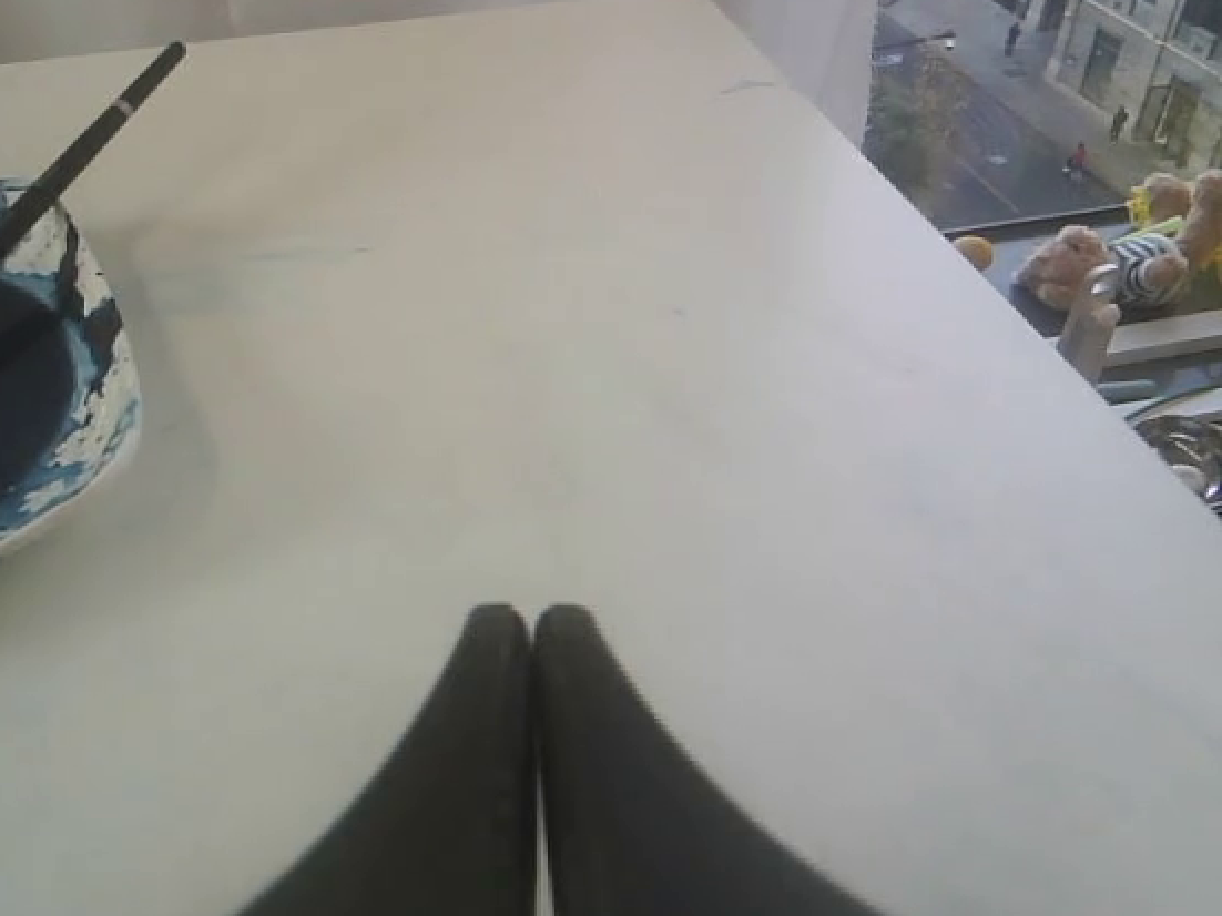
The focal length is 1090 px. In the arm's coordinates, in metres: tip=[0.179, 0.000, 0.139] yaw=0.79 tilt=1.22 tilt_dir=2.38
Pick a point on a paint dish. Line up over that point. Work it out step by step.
Paint dish: at (16, 411)
Where the gripper would land: below the picture
Offset right in the picture: about -0.171 m
Offset up in the picture: about 0.212 m
Picture right, in the arm's axes = (cos(yaw), sin(yaw)) = (cos(0.79), sin(0.79)) = (0.704, 0.710)
Picture up, in the arm's axes = (-sin(yaw), cos(yaw)) = (-0.710, 0.704)
Move = offset right * picture right + offset up * picture up = -0.171 * (0.704, 0.710) + 0.212 * (-0.710, 0.704) = (-0.271, 0.028) m
Goal = tip + move = (0.179, 0.000) + (-0.271, 0.028) = (-0.092, 0.028) m
Length of the move = sqrt((-0.271)^2 + 0.028^2) = 0.272 m
Lined up before moving (within 0.02 m)? 0.272 >= 0.02, so no
